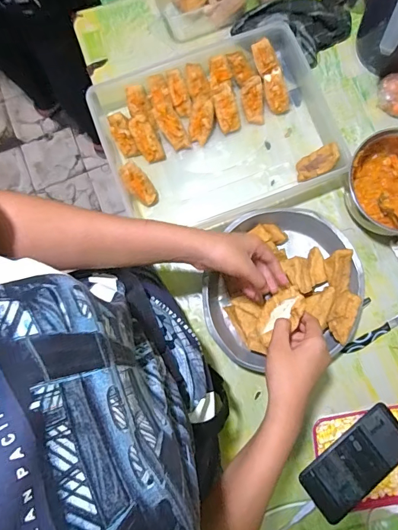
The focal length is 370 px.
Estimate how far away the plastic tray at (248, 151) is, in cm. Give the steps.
Opposite edges: (112, 172), (323, 96)
True span ~ 37.5 cm
Span in pixels = sqrt((323 - 112)**2 + (172 - 96)**2) = 224 px
Distance = focal length * true span / span in pixels = 370 * 37.5 / 224 = 61.9 cm
